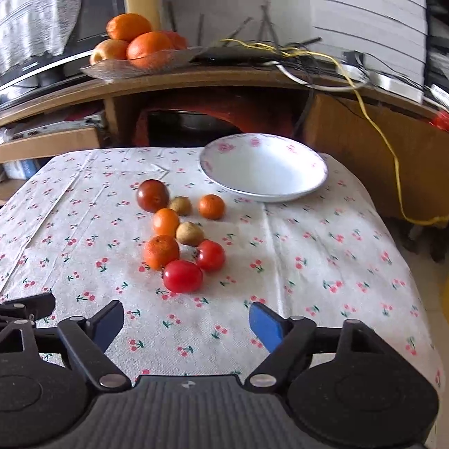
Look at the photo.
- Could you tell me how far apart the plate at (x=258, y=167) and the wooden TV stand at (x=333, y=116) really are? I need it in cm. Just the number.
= 20.1
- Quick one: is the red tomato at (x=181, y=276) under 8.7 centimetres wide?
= Yes
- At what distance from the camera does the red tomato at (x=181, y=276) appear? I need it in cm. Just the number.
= 21.9
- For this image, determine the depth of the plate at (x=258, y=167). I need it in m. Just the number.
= 0.369
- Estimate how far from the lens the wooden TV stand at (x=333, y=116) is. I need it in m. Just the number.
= 0.377
